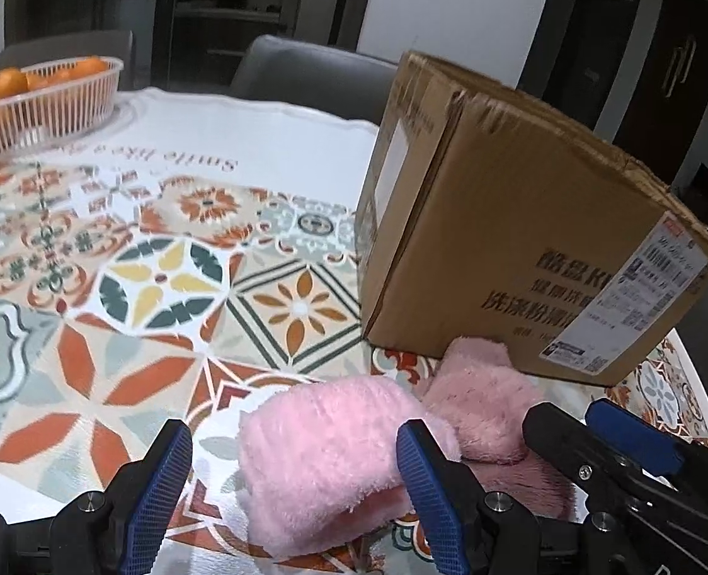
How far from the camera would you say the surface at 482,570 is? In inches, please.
approx. 2.3 in
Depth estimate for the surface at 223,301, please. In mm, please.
approx. 221 mm
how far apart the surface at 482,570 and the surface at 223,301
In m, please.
approx. 0.199 m
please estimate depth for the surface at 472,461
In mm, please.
approx. 154 mm
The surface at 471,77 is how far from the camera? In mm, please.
approx. 248 mm
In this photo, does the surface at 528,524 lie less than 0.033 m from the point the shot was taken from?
nope
